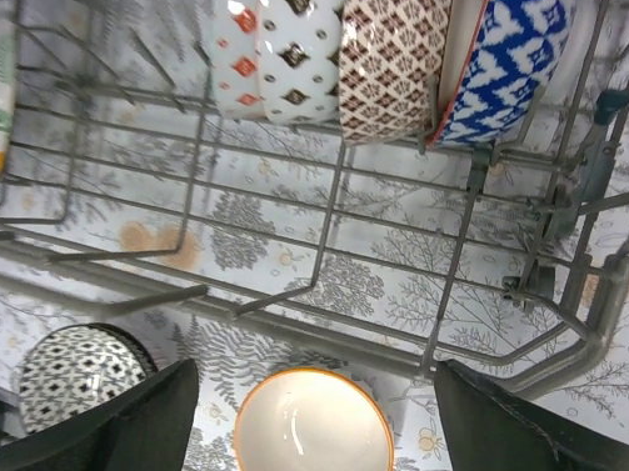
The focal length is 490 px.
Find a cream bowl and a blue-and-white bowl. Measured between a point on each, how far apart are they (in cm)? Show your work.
Cream bowl: pixel (311, 440), depth ≈ 38.4 cm
Blue-and-white bowl: pixel (523, 31), depth ≈ 19.3 cm
Difference across the image ≈ 23.5 cm
Depth difference = 38.4 - 19.3 = 19.1 cm
Total distance = √(difference across the image² + depth difference²) = √(23.5² + 19.1²) = 30.3 cm
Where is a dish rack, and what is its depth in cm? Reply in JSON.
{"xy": [554, 216], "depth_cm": 31.1}
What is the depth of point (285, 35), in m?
0.22
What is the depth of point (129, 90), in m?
0.40
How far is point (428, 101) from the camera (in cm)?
23.7
